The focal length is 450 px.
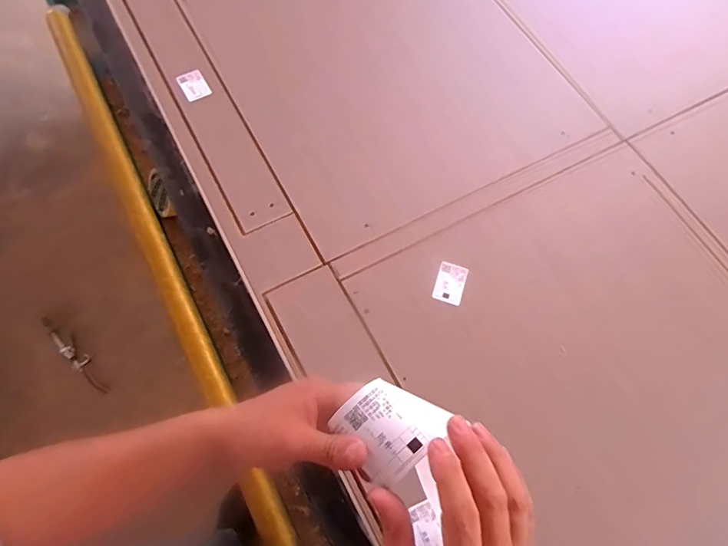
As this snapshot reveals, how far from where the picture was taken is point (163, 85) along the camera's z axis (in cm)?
84.0

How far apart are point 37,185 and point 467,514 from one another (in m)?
2.247

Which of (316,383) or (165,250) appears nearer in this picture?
(316,383)

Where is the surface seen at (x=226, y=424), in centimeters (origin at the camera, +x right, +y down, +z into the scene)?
(-10.5, 11.5, 34.5)

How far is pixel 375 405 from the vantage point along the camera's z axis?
0.331m

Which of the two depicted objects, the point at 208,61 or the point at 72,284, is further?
the point at 72,284

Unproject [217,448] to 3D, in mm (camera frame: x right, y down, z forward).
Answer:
(-112, 135, 347)

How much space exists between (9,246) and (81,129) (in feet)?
1.871

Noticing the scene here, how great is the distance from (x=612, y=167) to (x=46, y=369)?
1753 millimetres

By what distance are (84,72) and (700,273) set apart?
3.994 feet

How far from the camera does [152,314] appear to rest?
160.5 cm

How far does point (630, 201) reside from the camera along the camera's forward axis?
0.783 meters

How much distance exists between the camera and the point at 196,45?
82.5cm

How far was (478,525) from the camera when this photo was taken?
26.1 cm

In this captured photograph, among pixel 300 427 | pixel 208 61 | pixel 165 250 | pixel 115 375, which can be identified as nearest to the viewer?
pixel 300 427

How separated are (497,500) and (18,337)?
1.784m

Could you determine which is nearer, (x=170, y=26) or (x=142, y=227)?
(x=142, y=227)

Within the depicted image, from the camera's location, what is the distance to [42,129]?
1923 millimetres

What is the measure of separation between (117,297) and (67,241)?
327 mm

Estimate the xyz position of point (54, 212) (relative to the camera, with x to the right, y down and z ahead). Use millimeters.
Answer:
(-1198, -233, 1756)

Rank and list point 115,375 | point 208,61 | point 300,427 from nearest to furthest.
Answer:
point 300,427
point 208,61
point 115,375

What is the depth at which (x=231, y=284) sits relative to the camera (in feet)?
2.276

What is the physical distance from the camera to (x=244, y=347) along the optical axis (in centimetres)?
66.1
